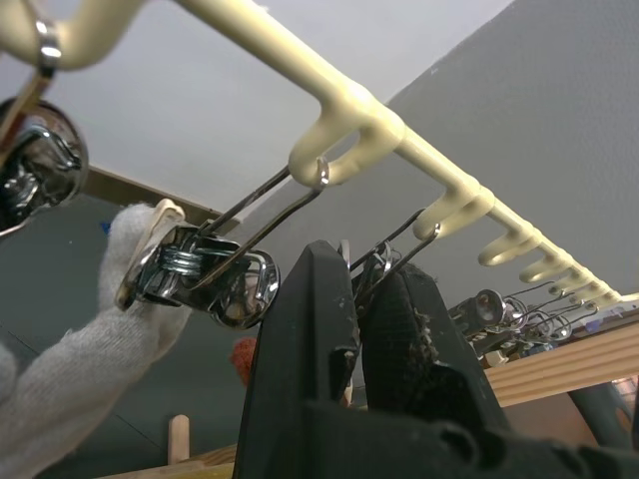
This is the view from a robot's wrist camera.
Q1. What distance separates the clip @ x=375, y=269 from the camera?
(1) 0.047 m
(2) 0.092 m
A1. (2) 0.092 m

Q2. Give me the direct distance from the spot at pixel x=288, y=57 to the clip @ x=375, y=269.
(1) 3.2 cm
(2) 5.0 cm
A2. (2) 5.0 cm

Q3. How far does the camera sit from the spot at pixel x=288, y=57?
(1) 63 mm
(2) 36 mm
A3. (1) 63 mm

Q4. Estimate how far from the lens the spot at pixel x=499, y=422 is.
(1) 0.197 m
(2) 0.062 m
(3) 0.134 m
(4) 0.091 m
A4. (2) 0.062 m

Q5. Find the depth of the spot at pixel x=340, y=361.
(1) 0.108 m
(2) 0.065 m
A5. (2) 0.065 m

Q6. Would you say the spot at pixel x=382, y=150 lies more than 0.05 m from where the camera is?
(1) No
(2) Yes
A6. (2) Yes

